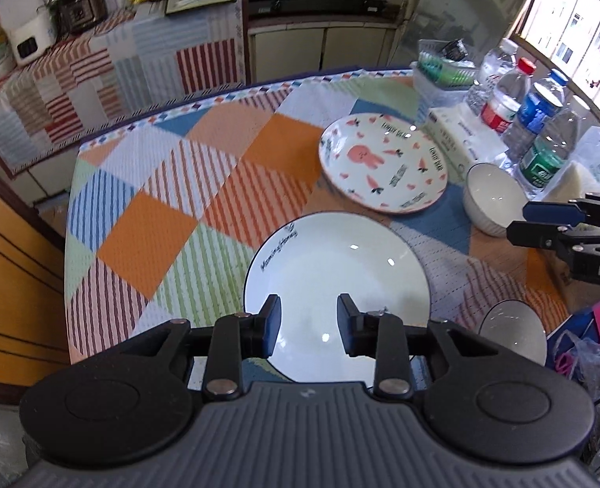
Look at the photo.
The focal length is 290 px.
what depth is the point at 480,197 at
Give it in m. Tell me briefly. From the viewpoint of this photo, the point at 480,197 is 0.384 meters away.
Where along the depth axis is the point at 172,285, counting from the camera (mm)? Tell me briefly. The point at 172,285 sits 341 millimeters from the camera.
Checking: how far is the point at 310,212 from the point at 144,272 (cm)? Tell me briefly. A string stretched from the point at 310,212 to the point at 144,272 would measure 23.7 centimeters.
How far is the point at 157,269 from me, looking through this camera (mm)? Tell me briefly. The point at 157,269 lies at roughly 349 millimeters from the camera.
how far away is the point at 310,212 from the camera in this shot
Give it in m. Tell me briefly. From the lens, the point at 310,212 is about 0.395 meters away.
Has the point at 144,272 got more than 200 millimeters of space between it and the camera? yes
